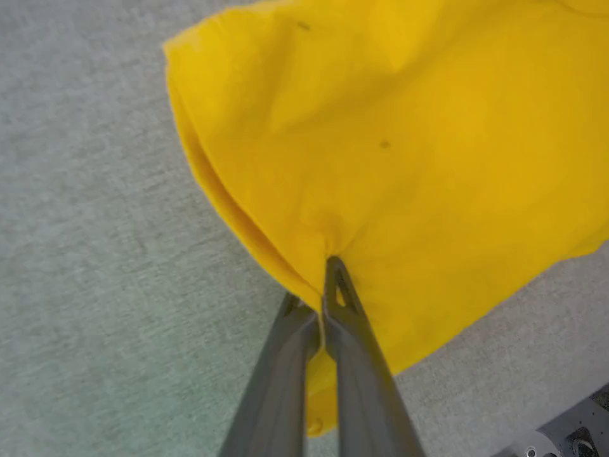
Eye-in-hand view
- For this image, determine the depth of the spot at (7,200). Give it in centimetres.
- About 10.2 cm
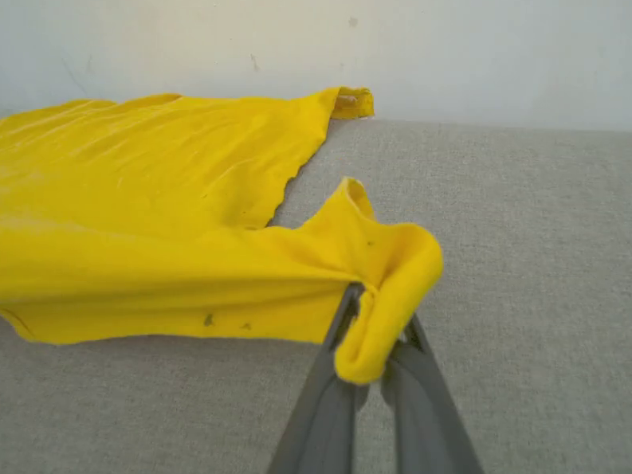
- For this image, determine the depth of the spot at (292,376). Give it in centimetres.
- About 17.8 cm
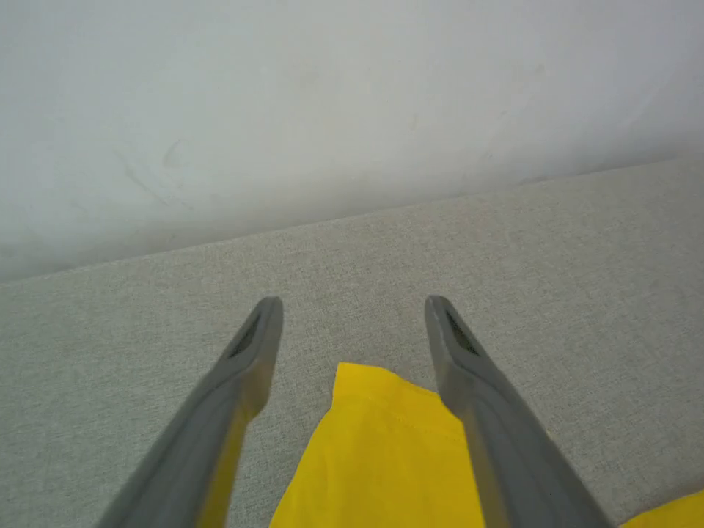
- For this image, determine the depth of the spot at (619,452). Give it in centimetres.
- About 19.1 cm
